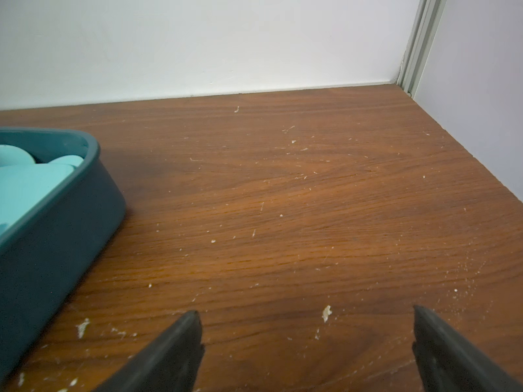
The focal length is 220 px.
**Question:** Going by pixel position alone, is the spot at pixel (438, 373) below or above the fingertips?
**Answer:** below

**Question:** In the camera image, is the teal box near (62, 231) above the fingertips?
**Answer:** yes

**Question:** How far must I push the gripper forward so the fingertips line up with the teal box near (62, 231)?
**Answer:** ~0.07 m

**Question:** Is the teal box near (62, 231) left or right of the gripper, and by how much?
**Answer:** 0.18 m left

